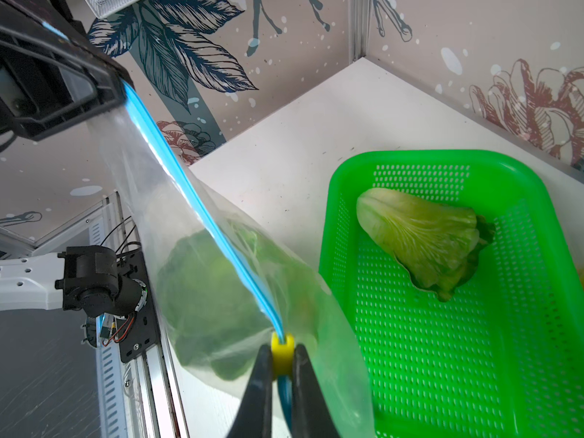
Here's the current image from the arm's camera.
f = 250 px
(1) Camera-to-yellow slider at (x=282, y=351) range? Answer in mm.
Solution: Depth: 88 millimetres.
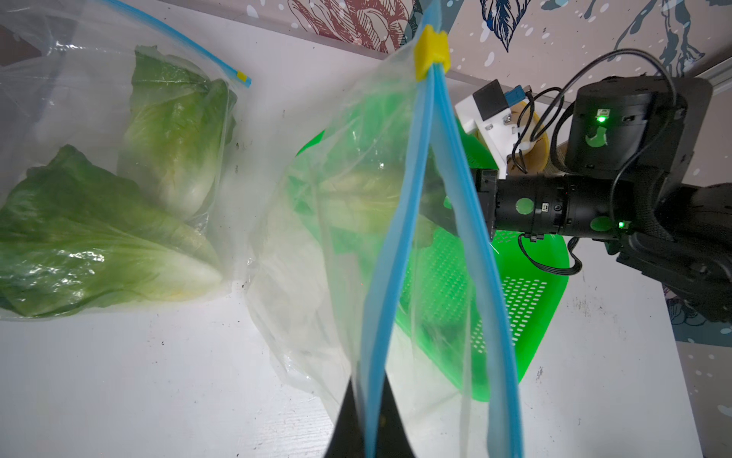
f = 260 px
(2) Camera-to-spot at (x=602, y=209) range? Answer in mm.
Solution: Depth: 216 millimetres.
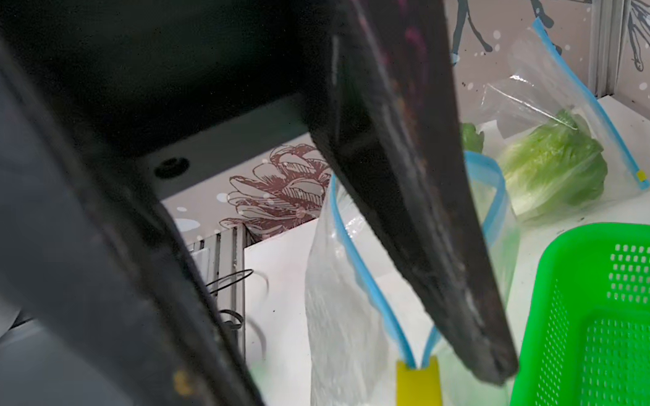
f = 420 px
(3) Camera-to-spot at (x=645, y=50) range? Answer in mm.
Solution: Depth: 625 millimetres.
